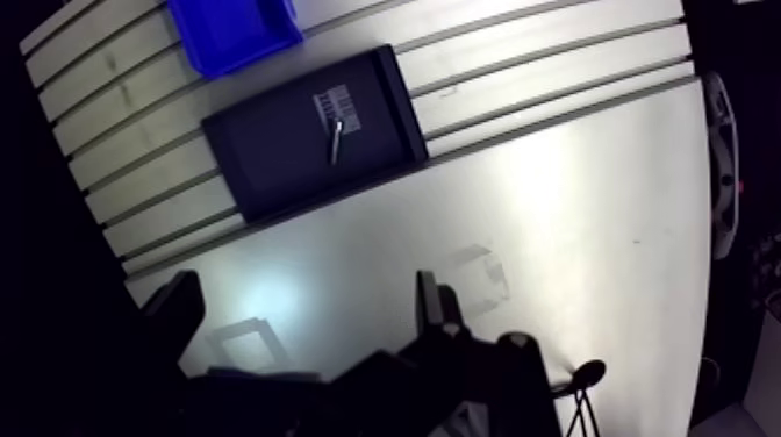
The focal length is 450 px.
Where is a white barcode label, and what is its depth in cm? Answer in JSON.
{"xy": [335, 105], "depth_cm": 44.8}
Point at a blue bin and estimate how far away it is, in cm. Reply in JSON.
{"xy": [234, 30], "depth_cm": 41.3}
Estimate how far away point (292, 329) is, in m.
0.55
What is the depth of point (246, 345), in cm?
55.5
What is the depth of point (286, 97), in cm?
44.2
